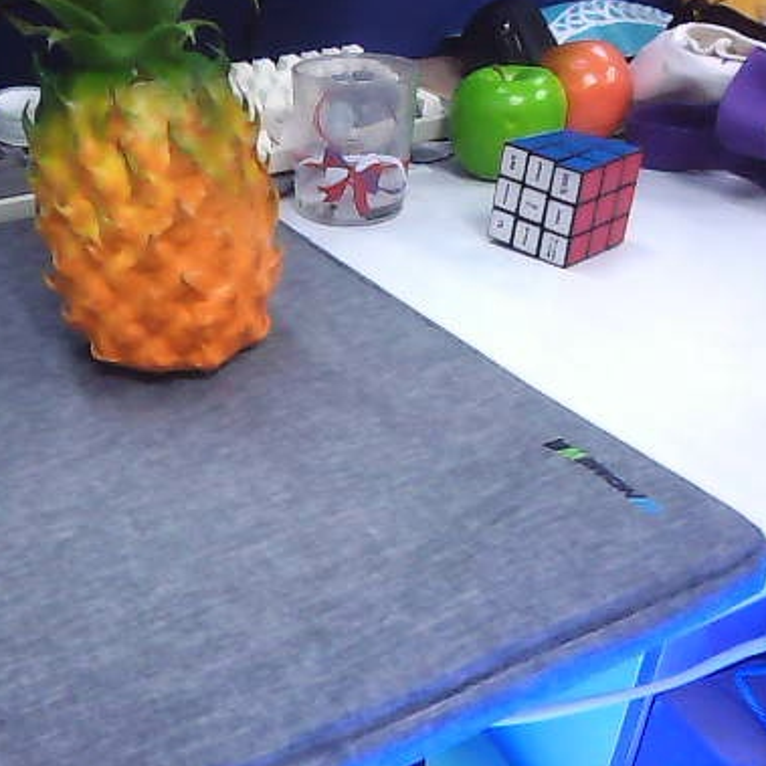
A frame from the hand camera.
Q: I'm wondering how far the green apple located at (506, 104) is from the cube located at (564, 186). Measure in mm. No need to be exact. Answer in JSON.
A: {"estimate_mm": 141}
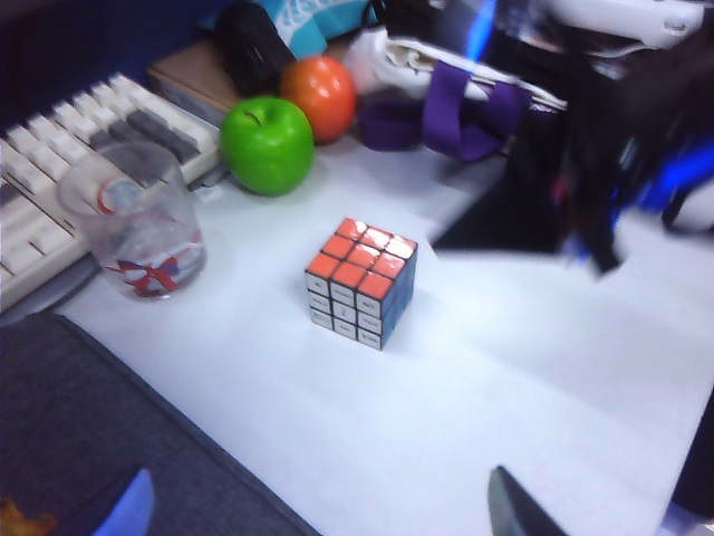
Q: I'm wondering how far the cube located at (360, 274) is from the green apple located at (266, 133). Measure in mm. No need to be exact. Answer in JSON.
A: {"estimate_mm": 168}
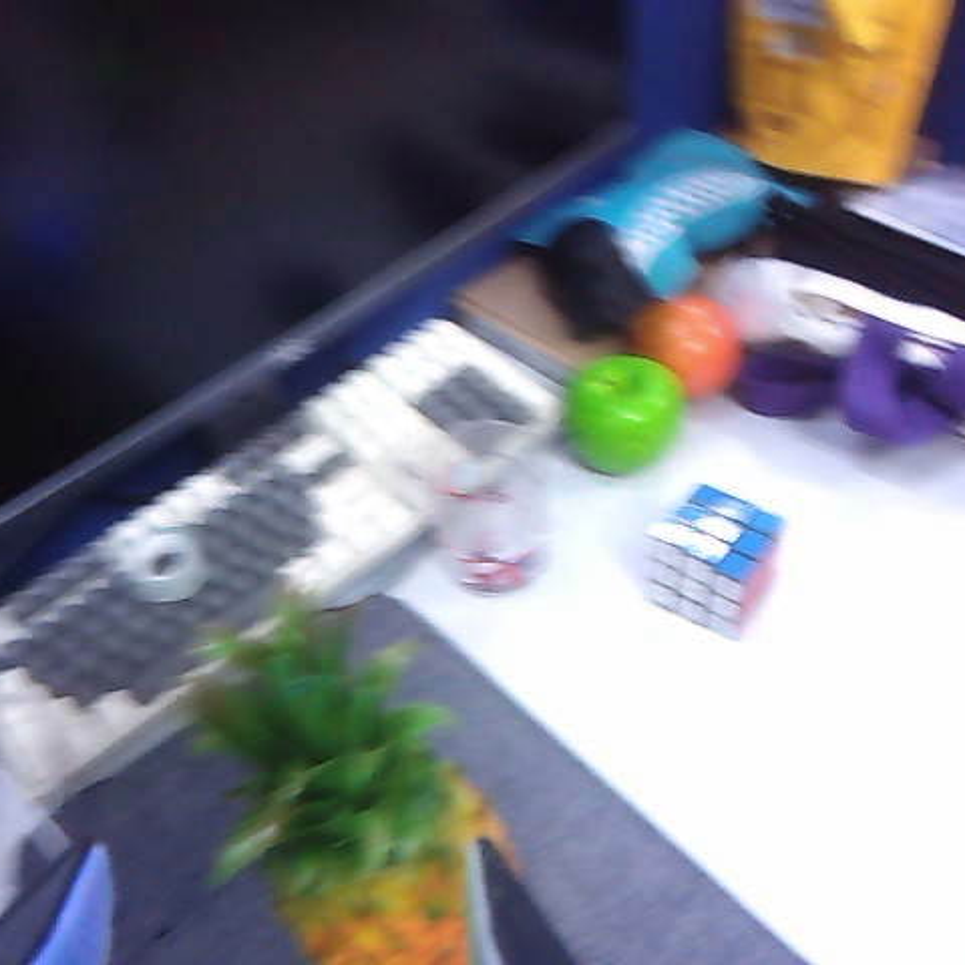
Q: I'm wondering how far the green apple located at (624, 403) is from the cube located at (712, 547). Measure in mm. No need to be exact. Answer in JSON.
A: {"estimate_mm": 131}
